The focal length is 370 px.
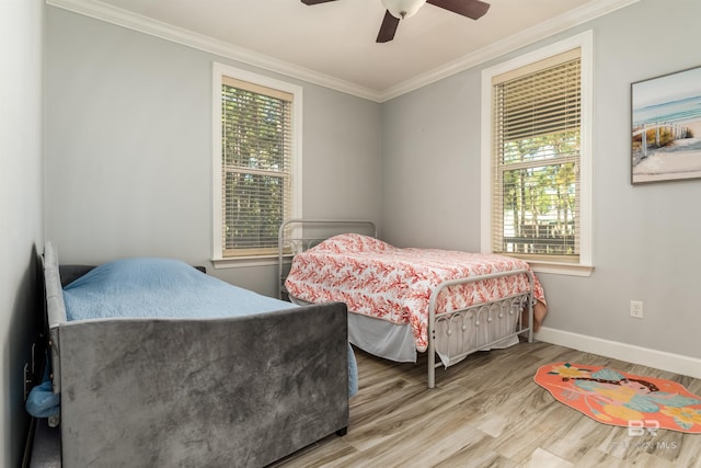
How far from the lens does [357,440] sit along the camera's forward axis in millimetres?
1638

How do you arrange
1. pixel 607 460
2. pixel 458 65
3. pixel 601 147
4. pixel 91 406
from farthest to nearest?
1. pixel 458 65
2. pixel 601 147
3. pixel 607 460
4. pixel 91 406

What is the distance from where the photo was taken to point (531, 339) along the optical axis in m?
2.96

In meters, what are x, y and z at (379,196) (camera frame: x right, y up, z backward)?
(0.35, 0.45, -4.43)

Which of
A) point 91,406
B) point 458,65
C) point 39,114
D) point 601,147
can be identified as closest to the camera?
point 91,406

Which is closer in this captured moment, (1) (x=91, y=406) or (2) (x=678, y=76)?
(1) (x=91, y=406)

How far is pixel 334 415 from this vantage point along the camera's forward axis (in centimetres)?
161

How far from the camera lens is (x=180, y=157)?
3.04 metres

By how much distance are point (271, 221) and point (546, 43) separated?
9.20 ft

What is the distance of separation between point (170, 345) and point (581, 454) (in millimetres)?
1675

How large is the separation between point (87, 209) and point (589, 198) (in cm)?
365

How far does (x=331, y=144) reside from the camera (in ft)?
13.1

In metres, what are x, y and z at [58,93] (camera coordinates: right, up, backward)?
(-2.02, 0.97, -2.54)

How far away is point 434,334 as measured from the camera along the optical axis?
219cm

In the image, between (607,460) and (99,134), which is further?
(99,134)

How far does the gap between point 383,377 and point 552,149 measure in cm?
221

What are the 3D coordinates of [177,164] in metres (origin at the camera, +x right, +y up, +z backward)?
(-1.42, 0.57, -3.03)

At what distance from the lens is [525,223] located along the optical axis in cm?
312

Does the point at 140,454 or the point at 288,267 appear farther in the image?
the point at 288,267

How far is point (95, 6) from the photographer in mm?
2629

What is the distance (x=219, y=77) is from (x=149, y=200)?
1.23 m

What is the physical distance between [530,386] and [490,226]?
59.6 inches

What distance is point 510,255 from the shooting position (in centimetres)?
320
